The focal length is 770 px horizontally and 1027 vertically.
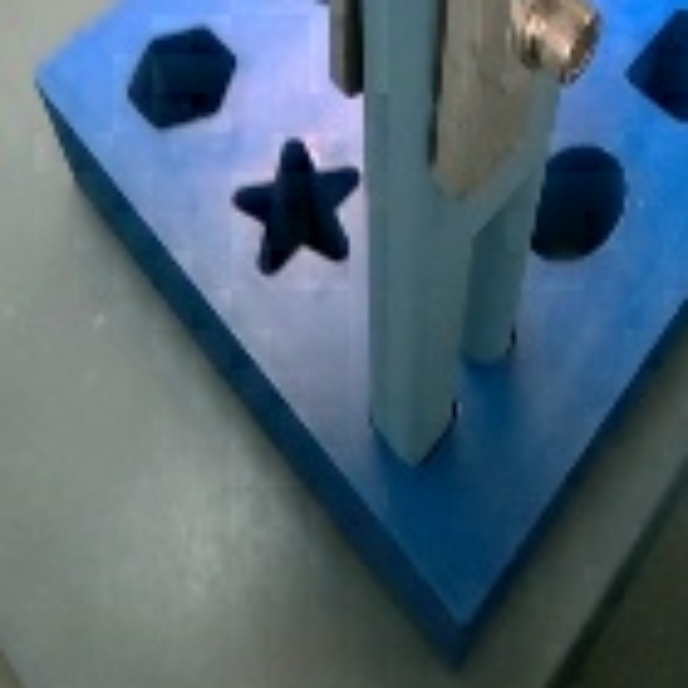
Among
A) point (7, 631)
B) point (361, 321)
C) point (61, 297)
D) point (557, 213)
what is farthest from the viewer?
point (61, 297)

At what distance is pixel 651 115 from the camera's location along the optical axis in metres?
0.279

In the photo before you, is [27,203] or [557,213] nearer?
[557,213]

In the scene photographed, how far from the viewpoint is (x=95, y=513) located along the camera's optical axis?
289mm

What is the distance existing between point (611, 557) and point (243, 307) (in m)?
0.143

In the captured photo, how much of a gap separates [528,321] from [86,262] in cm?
18.8

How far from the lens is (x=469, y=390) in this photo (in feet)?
0.796

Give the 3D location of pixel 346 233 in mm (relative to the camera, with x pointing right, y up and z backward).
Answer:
(1, 29, -268)

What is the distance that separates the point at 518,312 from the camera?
0.253m

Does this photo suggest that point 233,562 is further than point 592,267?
Yes

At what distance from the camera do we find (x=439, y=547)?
225 millimetres

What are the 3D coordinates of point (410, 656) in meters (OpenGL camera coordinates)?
(0.022, -0.078, -0.263)

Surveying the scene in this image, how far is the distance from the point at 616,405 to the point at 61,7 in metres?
0.310

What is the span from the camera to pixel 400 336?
0.633ft

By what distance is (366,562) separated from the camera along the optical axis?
0.276 m

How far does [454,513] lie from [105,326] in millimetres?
163

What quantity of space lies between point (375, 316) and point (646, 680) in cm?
10.2

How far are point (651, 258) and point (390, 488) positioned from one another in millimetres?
108

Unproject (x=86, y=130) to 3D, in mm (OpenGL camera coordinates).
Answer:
(-98, 61, -292)

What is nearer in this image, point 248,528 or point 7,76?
point 248,528

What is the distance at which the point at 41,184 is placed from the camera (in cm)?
34.8

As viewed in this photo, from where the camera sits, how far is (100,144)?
289mm

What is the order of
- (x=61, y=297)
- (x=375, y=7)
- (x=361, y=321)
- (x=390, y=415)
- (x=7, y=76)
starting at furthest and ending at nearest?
(x=7, y=76) → (x=61, y=297) → (x=361, y=321) → (x=390, y=415) → (x=375, y=7)
